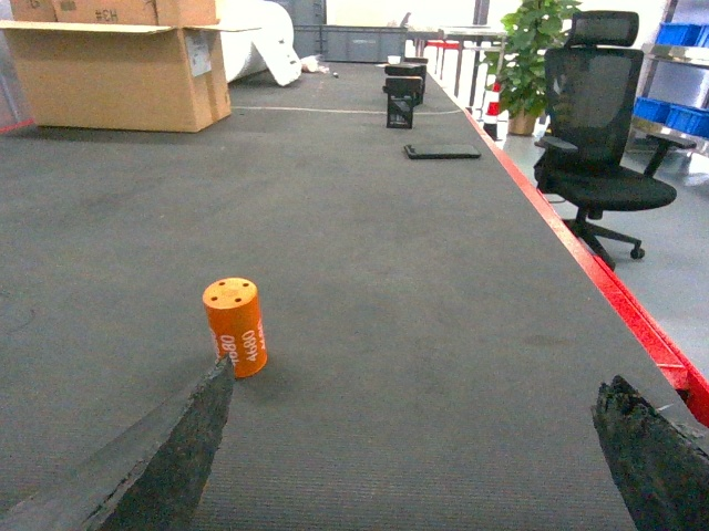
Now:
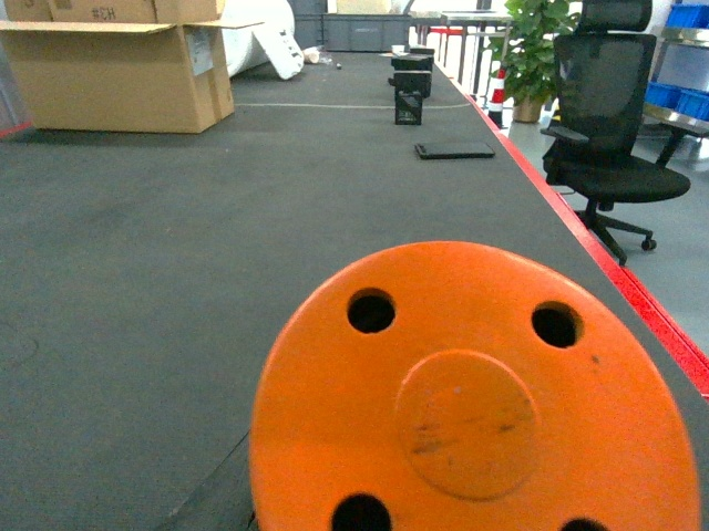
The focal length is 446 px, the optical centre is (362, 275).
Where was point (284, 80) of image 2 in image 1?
[281, 86]
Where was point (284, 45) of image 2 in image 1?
[282, 53]
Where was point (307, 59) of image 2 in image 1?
[305, 67]
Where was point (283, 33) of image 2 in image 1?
[281, 42]
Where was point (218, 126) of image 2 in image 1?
[215, 126]
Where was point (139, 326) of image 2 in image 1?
[130, 299]
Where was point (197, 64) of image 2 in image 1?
[196, 66]
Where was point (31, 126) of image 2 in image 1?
[32, 123]
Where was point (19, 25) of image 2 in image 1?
[23, 25]
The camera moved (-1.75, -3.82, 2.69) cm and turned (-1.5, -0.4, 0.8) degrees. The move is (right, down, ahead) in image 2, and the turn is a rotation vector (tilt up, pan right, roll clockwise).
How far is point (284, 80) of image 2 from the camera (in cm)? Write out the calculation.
Match in image 1: (281, 86)
Lens distortion: small
With the camera's turn undone = (281, 86) rotated by (1.5, 0.4, -0.8) degrees = (281, 73)
Parallax in y = 73 - 80 = -7 px, too small to triangulate
Depth by eye ~ 183.8 cm
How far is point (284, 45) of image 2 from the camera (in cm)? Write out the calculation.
Match in image 1: (282, 53)
Lens distortion: small
With the camera's turn undone = (282, 53) rotated by (1.5, 0.4, -0.8) degrees = (281, 40)
Parallax in y = 40 - 45 = -5 px, too small to triangulate
Depth by eye ~ 182.2 cm
